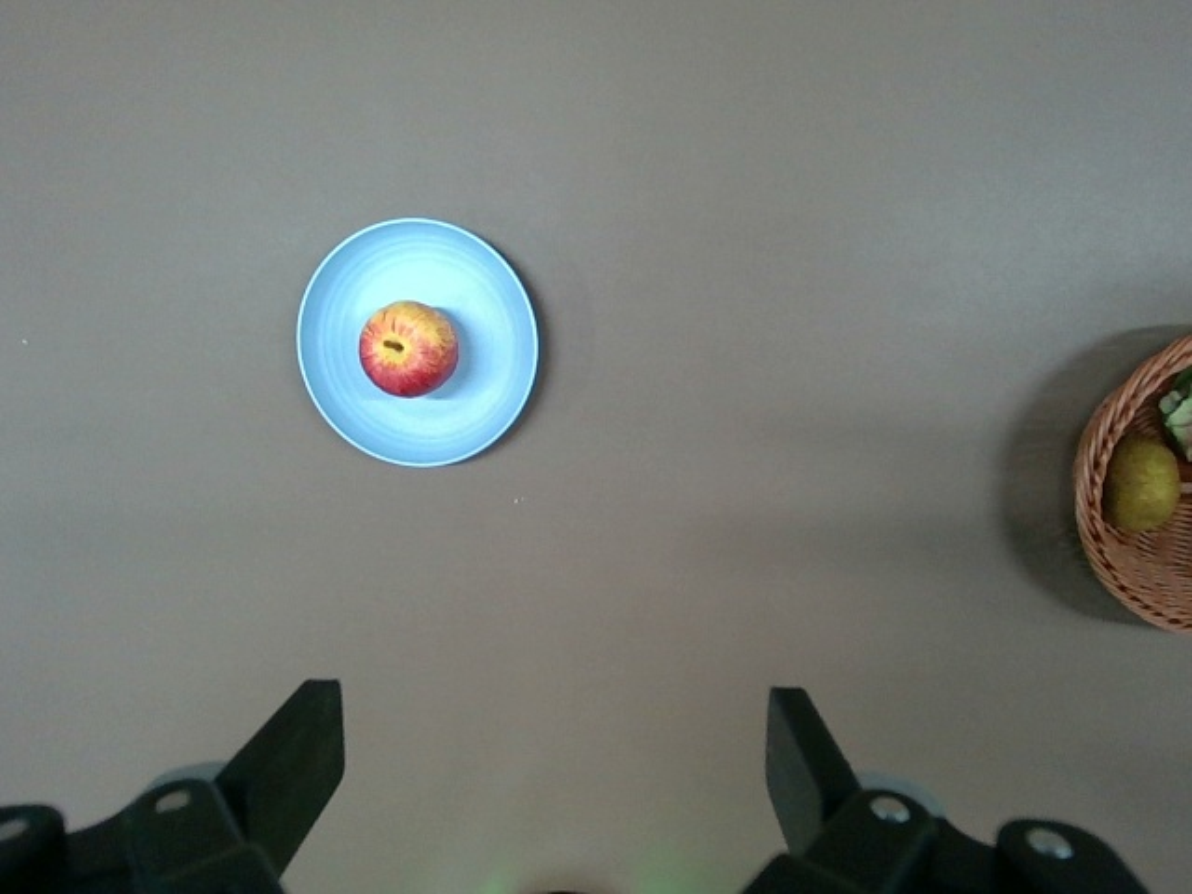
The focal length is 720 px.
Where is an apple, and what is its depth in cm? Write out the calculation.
Position in the image: (406, 339)
Edge pixels: (360, 348), (457, 348)
Size in the image = 457 − 360 = 97 px
Real size ≈ 7.3 cm
Depth = focal length × real size / size in the image = 720 × 7.3 / 97 = 54.2 cm
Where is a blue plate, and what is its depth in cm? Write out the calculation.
Position in the image: (433, 261)
Edge pixels: (417, 218), (417, 464)
Size in the image = 464 − 218 = 246 px
Real size ≈ 19.8 cm
Depth = focal length × real size / size in the image = 720 × 19.8 / 246 = 58.0 cm
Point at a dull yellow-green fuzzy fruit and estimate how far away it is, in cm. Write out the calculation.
Position in the image: (1144, 470)
Edge pixels: (1141, 436), (1141, 531)
Size in the image = 531 − 436 = 95 px
Real size ≈ 7.0 cm
Depth = focal length × real size / size in the image = 720 × 7.0 / 95 = 53.1 cm
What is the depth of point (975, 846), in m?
0.105
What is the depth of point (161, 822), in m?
0.099
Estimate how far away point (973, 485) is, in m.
0.595
